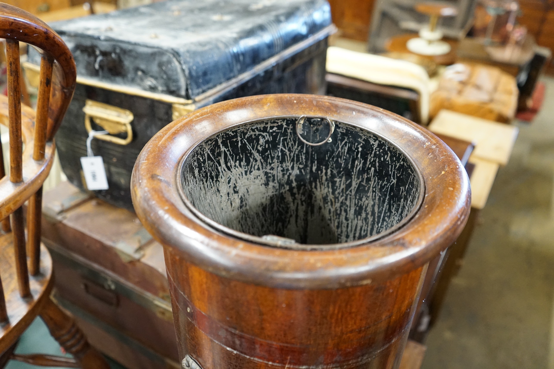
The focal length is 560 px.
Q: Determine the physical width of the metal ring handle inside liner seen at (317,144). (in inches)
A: 1.4 inches.
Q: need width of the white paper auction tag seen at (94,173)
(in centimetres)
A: 3.6 centimetres.
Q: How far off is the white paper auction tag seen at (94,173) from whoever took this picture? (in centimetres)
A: 94.3 centimetres.
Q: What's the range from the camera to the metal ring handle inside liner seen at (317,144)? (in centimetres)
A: 70.1 centimetres.
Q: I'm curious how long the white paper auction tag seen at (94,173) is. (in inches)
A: 2.3 inches.
